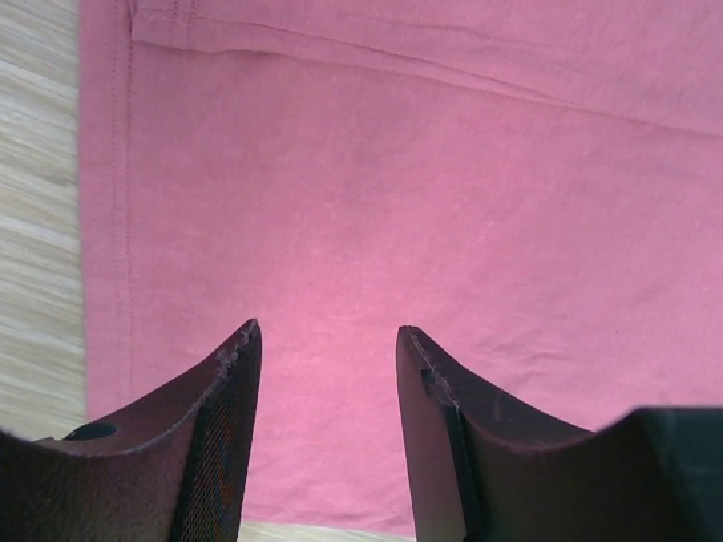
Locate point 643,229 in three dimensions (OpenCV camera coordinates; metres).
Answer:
(0.132, -0.020, 0.247)

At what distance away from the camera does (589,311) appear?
264 mm

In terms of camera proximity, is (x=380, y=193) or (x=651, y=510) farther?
(x=380, y=193)

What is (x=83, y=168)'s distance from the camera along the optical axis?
0.207 meters

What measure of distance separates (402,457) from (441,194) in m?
0.151

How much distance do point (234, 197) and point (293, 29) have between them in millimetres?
70

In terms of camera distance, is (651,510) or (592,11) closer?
(651,510)

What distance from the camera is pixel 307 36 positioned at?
0.195 metres

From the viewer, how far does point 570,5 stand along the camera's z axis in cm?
20.1

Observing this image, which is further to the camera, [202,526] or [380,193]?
[380,193]

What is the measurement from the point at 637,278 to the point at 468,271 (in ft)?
0.281

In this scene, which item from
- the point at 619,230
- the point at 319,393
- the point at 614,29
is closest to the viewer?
the point at 614,29

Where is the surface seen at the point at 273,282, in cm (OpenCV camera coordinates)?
(-4.1, 0.5, 23.8)

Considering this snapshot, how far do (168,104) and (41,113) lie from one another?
1.95 inches

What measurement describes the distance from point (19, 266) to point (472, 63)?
21.0 centimetres

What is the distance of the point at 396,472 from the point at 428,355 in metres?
0.203

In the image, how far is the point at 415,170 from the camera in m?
0.223

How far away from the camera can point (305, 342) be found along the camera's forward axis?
0.831 feet

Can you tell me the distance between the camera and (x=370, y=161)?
219mm

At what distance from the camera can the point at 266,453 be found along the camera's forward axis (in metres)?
0.280

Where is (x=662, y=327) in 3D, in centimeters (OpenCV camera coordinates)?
(15.5, 2.9, 27.2)

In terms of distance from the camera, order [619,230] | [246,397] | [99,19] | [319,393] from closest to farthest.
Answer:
1. [246,397]
2. [99,19]
3. [619,230]
4. [319,393]

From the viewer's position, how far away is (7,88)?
19.3 cm
